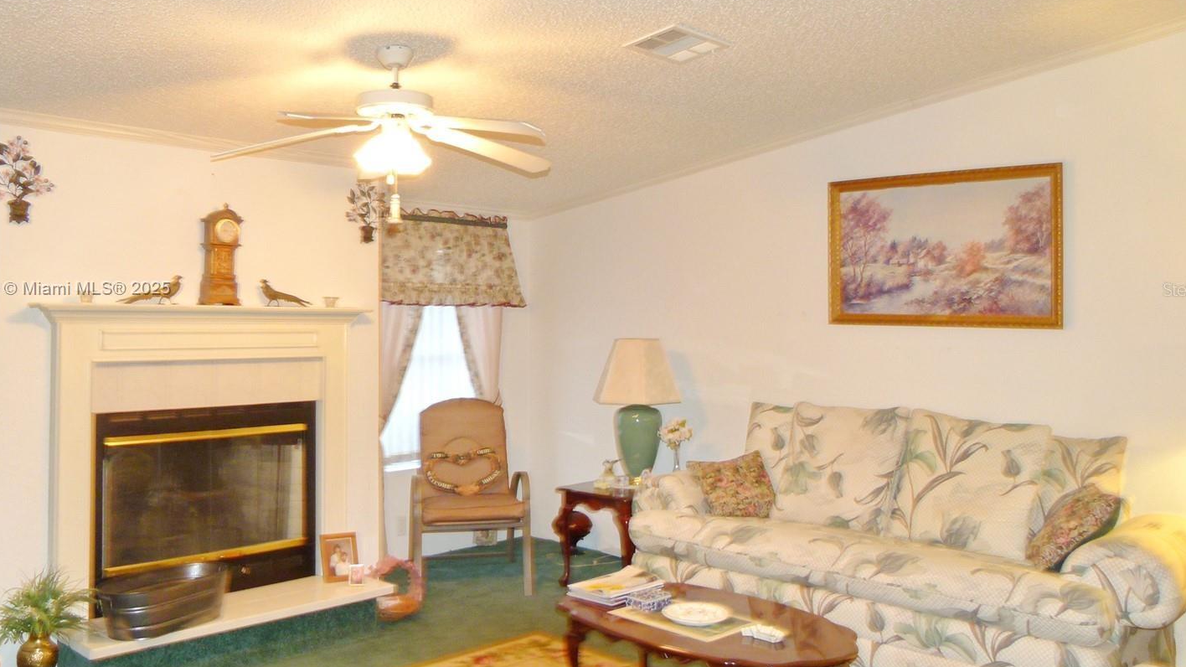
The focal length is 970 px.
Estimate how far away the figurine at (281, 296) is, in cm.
454.4
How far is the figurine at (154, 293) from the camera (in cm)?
413.2
